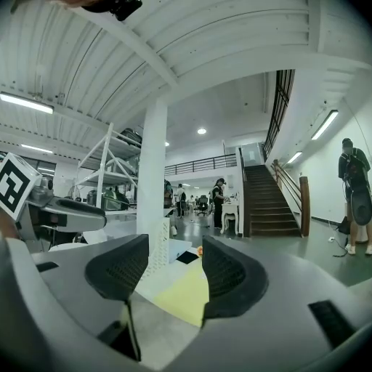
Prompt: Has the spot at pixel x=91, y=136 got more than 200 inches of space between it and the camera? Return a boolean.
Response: false

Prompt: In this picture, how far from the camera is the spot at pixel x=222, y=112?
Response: It's about 526.7 centimetres away.

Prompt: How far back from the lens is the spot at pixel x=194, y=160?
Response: It's 764.8 centimetres away.

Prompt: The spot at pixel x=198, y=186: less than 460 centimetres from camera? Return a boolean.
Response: false

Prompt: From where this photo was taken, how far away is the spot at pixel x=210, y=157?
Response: Looks like 715.6 centimetres.

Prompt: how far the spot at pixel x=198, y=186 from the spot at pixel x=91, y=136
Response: Somewhere around 660.9 centimetres.

